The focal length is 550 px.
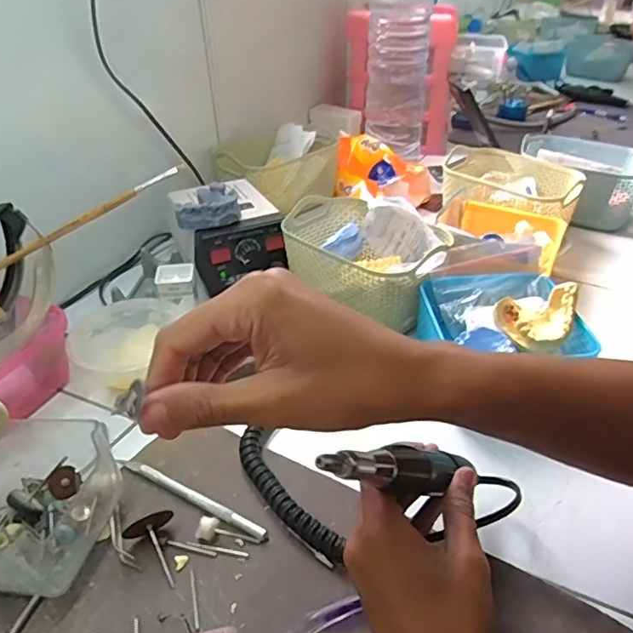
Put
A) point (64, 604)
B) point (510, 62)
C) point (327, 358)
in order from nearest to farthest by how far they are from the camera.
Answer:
1. point (327, 358)
2. point (64, 604)
3. point (510, 62)

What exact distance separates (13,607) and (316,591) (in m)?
0.18

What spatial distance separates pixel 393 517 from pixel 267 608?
11.1 cm

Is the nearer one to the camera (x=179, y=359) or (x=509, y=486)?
(x=179, y=359)

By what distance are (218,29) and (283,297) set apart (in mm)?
790

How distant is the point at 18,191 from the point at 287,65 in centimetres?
55.8

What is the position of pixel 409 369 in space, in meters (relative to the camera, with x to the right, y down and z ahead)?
(0.042, 0.024, 0.239)

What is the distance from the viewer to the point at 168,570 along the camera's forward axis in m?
0.35

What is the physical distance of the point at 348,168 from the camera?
0.81 meters

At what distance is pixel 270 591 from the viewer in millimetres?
338

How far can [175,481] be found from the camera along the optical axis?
0.41 m

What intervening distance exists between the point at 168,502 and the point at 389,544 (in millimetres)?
188

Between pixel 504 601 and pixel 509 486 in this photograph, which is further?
pixel 509 486

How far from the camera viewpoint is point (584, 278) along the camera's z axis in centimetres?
64.6

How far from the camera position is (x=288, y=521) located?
0.37 metres

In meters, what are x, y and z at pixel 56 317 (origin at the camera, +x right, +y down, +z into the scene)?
(-0.219, 0.004, 0.494)

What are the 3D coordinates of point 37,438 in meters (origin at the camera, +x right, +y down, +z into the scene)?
(-0.189, 0.086, 0.390)

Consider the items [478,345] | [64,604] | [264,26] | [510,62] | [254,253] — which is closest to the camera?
[64,604]

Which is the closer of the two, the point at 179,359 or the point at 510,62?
the point at 179,359

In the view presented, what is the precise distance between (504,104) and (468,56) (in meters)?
0.21

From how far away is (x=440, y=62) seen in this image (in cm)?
91.6

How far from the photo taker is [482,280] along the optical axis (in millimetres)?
519

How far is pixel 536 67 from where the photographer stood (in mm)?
1385
